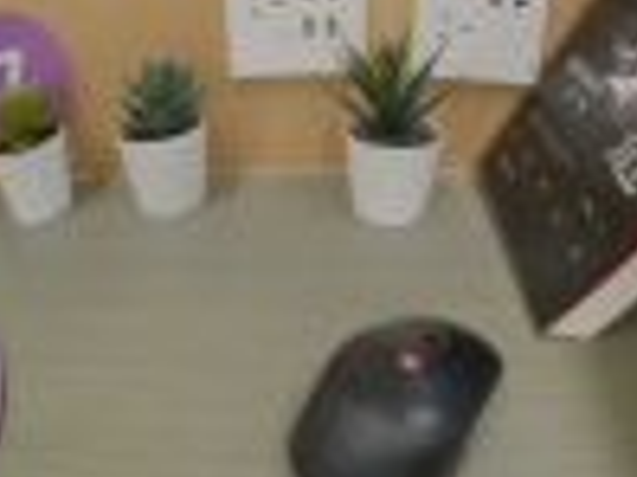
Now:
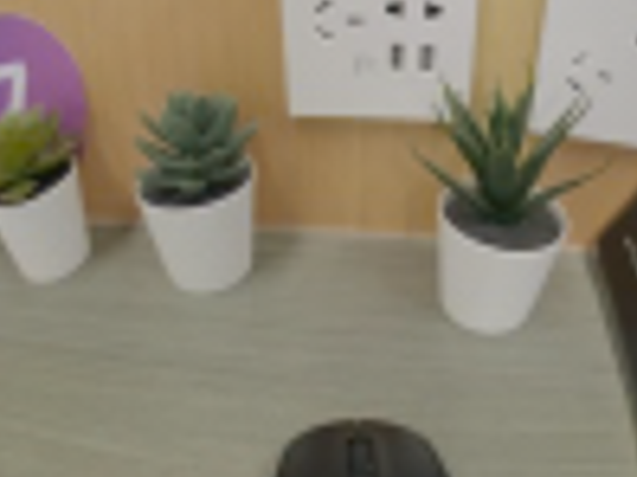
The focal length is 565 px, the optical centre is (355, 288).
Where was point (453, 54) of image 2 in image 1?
[351, 22]
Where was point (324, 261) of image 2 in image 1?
[262, 190]
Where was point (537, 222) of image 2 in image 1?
[417, 131]
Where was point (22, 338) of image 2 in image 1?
[22, 262]
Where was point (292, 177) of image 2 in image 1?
[234, 128]
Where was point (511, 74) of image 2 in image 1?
[393, 30]
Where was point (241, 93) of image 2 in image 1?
[195, 60]
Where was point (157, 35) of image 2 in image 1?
[130, 22]
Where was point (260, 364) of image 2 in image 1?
[217, 256]
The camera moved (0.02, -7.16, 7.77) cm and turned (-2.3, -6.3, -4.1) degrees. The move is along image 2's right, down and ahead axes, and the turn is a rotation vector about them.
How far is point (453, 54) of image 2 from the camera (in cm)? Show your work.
In image 1: (351, 22)
Lens distortion: too large to triangulate
Depth by eye: about 24.3 cm
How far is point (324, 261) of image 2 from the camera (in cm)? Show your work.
In image 1: (262, 190)
Lens distortion: small
With the camera's turn undone = (262, 190) rotated by (2.3, 6.3, 4.1) degrees = (332, 164)
Shift in y = 164 - 261 = -97 px
Pixels from centre = 164 - 288 = -124 px
Depth = (focal length * move down - pixels from centre * move ahead) / shift = (565 * (-7.16) - (-124) * 7.77) / (-97) = (-4045.4 - (-963.48)) / (-97) = -3081.92 / (-97) = 31.8 cm
